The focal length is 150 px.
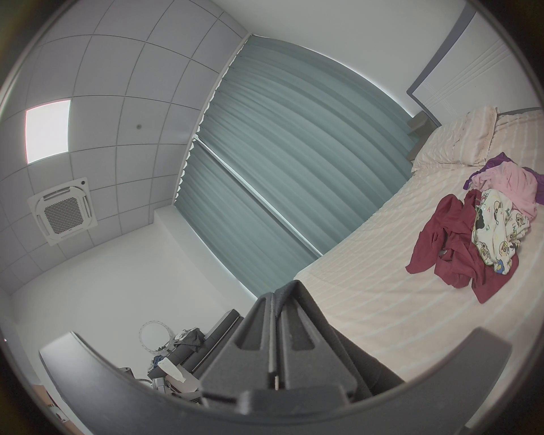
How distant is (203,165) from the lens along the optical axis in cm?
214.9

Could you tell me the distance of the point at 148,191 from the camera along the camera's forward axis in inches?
81.98

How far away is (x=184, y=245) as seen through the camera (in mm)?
2454

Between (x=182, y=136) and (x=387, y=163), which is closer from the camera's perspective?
(x=387, y=163)

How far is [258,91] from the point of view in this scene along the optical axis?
4.735 ft

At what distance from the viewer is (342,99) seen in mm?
1142

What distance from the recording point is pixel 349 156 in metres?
1.298

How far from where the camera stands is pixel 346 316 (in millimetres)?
511

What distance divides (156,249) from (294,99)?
323.7 centimetres

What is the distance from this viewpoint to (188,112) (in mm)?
1667

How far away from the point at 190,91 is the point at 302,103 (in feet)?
4.934

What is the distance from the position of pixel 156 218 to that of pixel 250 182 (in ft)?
7.358

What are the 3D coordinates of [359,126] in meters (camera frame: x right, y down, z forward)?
(0.866, -0.897, 1.168)

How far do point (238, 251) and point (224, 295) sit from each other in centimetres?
83.1

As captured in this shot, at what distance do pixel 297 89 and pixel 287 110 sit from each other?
0.274m

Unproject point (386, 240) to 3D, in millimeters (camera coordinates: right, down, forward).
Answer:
(638, 127, 680)

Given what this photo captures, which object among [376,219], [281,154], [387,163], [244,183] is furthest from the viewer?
[244,183]

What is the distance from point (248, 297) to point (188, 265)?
4.070ft

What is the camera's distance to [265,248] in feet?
6.876

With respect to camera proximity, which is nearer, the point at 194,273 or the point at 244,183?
the point at 244,183

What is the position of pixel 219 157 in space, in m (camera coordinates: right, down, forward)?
(-0.750, -0.864, 1.962)

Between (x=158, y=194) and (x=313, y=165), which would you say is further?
(x=158, y=194)

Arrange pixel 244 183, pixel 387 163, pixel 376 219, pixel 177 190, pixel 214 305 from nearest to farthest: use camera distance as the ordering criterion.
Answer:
pixel 376 219 → pixel 387 163 → pixel 244 183 → pixel 214 305 → pixel 177 190
